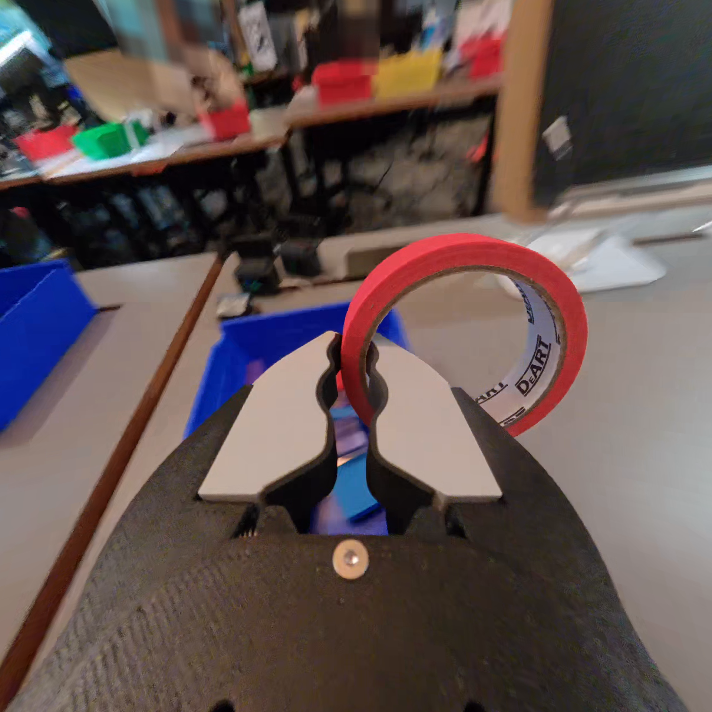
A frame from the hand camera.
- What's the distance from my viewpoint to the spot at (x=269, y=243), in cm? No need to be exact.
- Its depth is about 53 centimetres.
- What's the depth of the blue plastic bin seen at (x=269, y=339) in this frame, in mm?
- 387 millimetres from the camera.
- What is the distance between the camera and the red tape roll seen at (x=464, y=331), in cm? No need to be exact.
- That's 45 centimetres.
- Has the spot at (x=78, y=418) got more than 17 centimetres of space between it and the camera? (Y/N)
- Y
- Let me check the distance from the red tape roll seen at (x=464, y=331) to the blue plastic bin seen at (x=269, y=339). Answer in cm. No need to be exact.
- About 28 centimetres apart.
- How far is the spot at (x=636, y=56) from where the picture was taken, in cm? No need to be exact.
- Its depth is about 31 centimetres.
